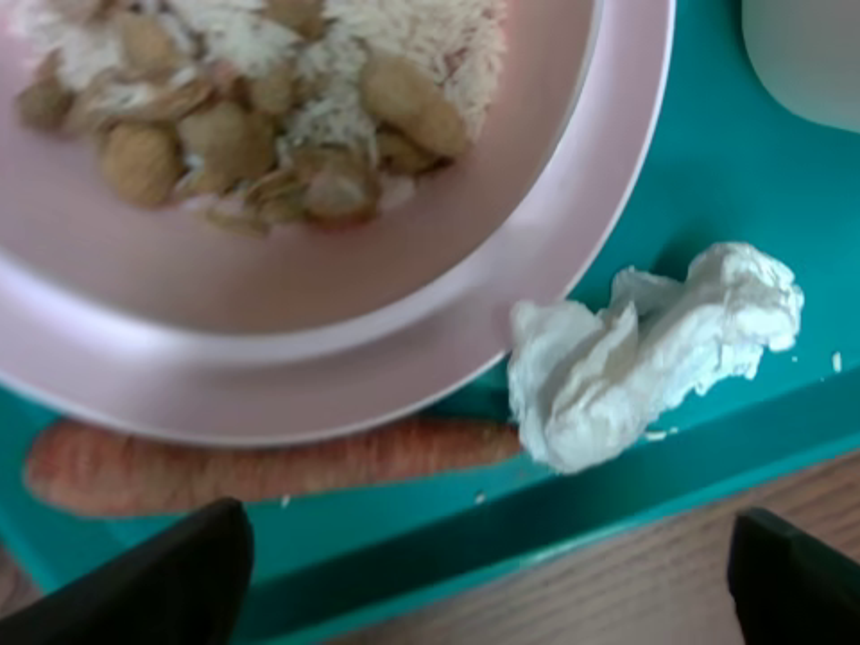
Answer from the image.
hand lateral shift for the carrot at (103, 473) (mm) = 92 left
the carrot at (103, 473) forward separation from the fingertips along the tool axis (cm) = 3.6
